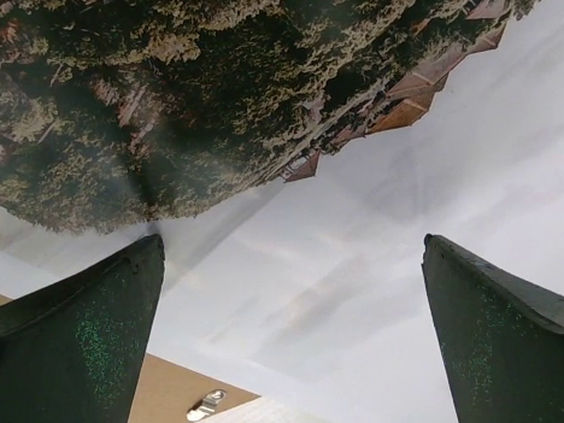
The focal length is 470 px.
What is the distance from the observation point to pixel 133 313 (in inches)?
4.90

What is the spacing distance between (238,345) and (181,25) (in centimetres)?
12.5

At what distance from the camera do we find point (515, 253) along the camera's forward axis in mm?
176

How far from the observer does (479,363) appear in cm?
10.4

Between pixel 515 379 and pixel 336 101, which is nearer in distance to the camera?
pixel 515 379

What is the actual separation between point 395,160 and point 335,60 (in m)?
0.038

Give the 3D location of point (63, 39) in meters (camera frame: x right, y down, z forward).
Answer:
(-0.051, -0.040, 0.109)

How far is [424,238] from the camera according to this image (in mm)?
164

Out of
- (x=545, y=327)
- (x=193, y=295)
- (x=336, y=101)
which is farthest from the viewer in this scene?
(x=193, y=295)

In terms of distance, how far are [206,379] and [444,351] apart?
0.357 feet

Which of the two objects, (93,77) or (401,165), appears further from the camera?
(401,165)

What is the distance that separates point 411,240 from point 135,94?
102 millimetres

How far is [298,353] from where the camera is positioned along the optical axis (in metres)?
0.198

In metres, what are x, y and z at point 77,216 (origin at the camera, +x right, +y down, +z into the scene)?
(-0.060, 0.001, 0.142)

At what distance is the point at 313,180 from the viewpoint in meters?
0.143

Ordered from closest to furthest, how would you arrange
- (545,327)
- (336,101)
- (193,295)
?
(545,327) → (336,101) → (193,295)

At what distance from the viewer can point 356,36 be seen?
0.116m

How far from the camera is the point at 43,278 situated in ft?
0.510

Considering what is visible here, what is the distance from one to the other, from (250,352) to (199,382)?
0.028 m

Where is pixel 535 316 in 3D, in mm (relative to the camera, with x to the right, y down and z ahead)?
(45, 19, 83)

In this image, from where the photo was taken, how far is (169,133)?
127 millimetres

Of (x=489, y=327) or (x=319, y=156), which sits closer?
(x=489, y=327)
